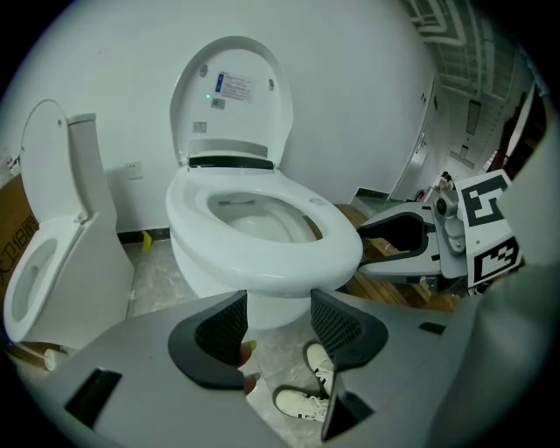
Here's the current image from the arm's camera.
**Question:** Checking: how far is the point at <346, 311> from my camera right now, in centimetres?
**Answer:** I'd estimate 6.6 centimetres.

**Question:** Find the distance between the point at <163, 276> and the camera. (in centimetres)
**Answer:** I'd estimate 51.4 centimetres.

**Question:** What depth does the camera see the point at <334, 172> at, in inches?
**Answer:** That's 36.0 inches.

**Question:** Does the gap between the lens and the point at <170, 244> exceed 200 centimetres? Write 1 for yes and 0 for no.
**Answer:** 0

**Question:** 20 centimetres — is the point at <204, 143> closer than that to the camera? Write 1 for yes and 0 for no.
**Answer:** 0

